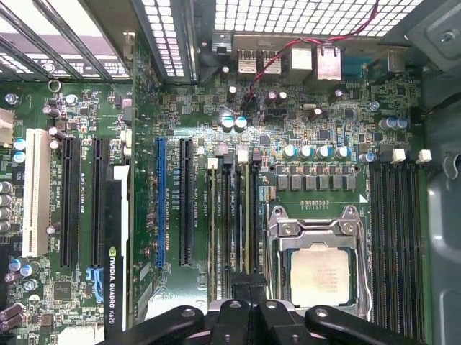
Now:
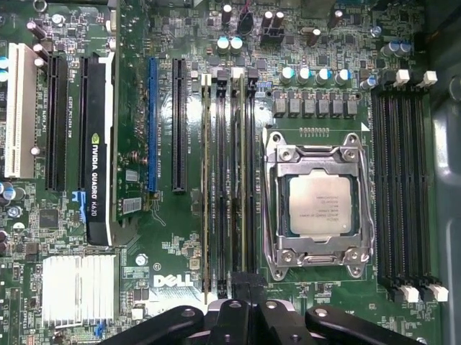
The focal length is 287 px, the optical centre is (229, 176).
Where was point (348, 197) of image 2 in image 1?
[346, 269]
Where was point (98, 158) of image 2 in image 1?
[115, 270]
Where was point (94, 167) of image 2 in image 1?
[112, 278]
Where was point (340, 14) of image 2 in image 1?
[340, 93]
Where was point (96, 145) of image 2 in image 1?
[113, 257]
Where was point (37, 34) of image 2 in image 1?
[52, 115]
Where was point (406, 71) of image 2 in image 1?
[402, 150]
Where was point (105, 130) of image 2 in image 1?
[122, 243]
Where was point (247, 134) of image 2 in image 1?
[251, 210]
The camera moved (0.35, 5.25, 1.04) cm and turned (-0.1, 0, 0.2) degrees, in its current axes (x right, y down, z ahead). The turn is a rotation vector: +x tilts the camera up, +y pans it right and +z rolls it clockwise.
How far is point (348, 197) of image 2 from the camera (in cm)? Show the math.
In image 1: (346, 269)
Lens distortion: small
Corrected for the turn = (346, 269) rotated by (0.1, 0, -0.2) degrees = (346, 268)
Disparity in y = 268 - 197 = 71 px
Pixels from centre = 268 - 176 = 92 px
Depth = (focal length * move down - pixels from centre * move ahead) / disparity = (287 * 5.25 - 92 * 1.04) / 71 = (1506.75 - 95.68) / 71 = 1411.07 / 71 = 19.9 cm
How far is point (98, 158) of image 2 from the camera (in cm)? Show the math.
In image 1: (115, 270)
Lens distortion: small
Corrected for the turn = (115, 270) rotated by (0.1, 0, -0.2) degrees = (115, 270)
Disparity in y = 270 - 158 = 112 px
Pixels from centre = 270 - 176 = 94 px
Depth = (focal length * move down - pixels from centre * move ahead) / disparity = (287 * 5.25 - 94 * 1.04) / 112 = (1506.75 - 97.76) / 112 = 1408.99 / 112 = 12.6 cm
